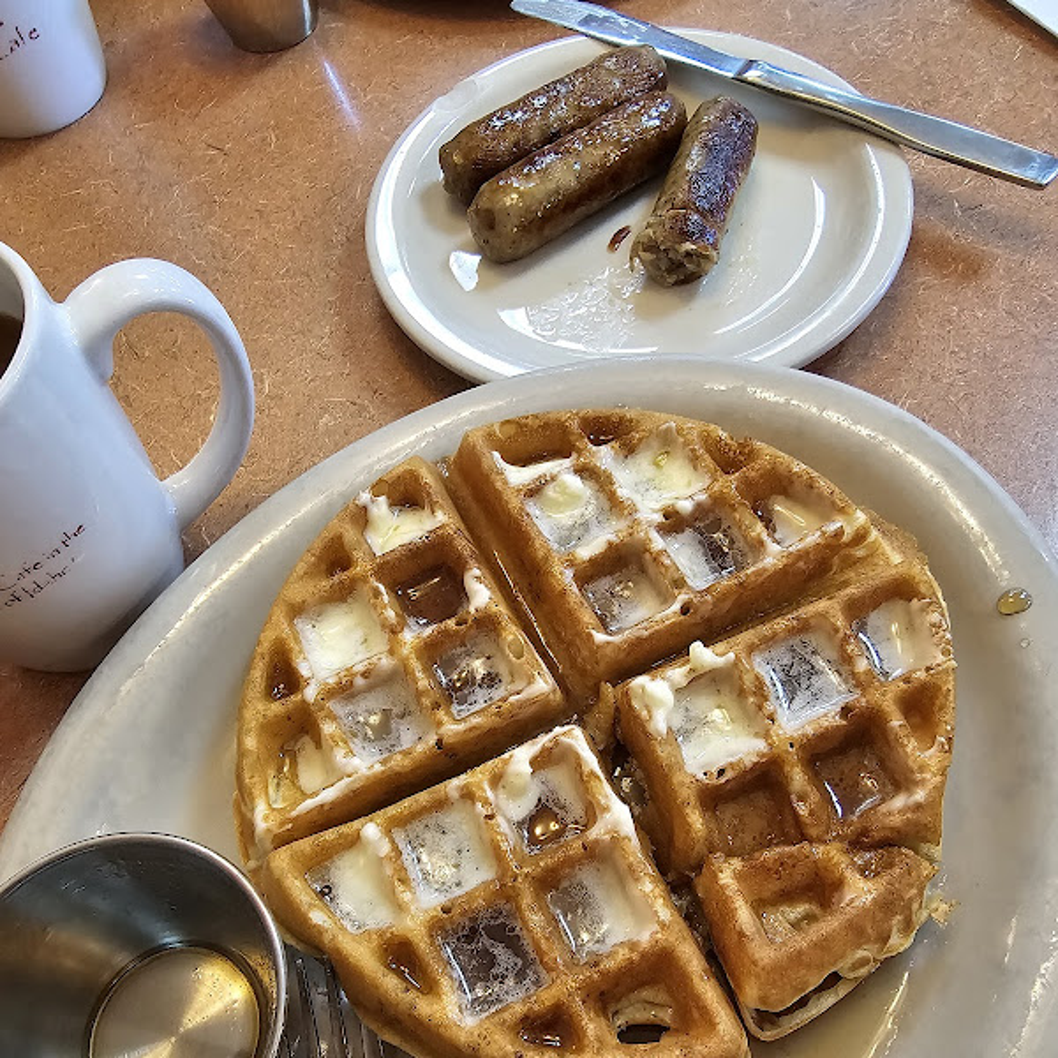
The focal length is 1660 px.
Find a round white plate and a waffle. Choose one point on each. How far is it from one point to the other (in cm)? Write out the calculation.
Round white plate: pixel (595, 295), depth ≈ 51.9 cm
Waffle: pixel (676, 706), depth ≈ 40.9 cm
Offset in the image plane ≈ 11.8 cm
Depth offset = 51.9 − 40.9 = 11.0 cm
Total distance = √(offset in the image plane² + depth offset²) = √(11.8² + 11.0²) = 16.1 cm
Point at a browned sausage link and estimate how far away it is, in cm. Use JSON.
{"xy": [547, 117], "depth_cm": 53.9}
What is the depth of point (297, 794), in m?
0.409
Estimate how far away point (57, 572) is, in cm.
40.9
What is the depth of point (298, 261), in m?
0.549
